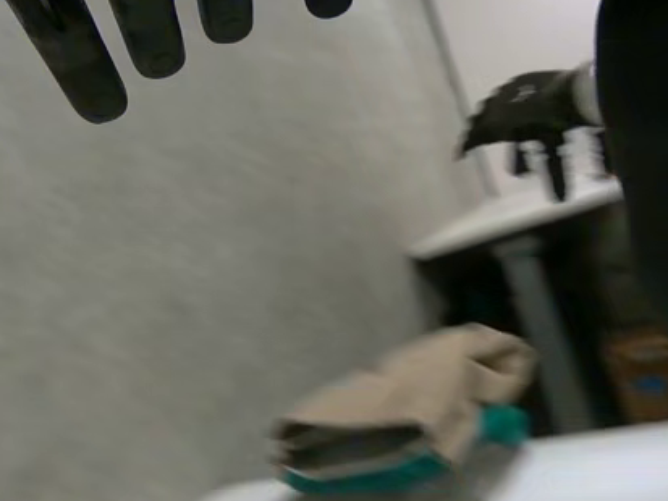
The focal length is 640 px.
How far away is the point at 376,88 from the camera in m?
1.914

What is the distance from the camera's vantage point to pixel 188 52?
1.154 m

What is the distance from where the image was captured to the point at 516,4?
2.438 metres

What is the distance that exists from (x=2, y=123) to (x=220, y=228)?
0.396 metres

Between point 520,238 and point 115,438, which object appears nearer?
point 115,438

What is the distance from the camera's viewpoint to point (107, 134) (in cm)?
93.1

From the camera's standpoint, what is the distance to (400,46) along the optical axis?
2.220 meters

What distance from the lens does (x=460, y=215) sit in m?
2.281

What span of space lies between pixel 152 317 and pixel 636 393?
55.37 inches

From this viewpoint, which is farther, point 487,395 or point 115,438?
point 115,438

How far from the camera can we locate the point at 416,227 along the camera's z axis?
6.186 ft

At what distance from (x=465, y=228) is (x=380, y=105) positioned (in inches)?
17.47

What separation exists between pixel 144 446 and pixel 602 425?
1.388 metres

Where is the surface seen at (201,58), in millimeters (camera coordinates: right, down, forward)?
(-245, -354, 1184)

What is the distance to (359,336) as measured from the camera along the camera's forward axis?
1.413m

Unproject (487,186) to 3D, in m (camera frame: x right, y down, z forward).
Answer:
(0.636, -0.264, 2.620)

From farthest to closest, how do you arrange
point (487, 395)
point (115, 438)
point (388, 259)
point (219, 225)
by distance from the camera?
point (388, 259) > point (219, 225) > point (115, 438) > point (487, 395)

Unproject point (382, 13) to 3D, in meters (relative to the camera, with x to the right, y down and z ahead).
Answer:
(0.164, -0.796, 2.141)

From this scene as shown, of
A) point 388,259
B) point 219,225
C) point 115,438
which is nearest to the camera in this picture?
point 115,438

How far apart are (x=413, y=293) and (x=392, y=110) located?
0.601 meters

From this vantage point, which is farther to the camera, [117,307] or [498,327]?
[498,327]

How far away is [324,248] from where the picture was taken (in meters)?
1.384

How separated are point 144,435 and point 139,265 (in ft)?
0.777
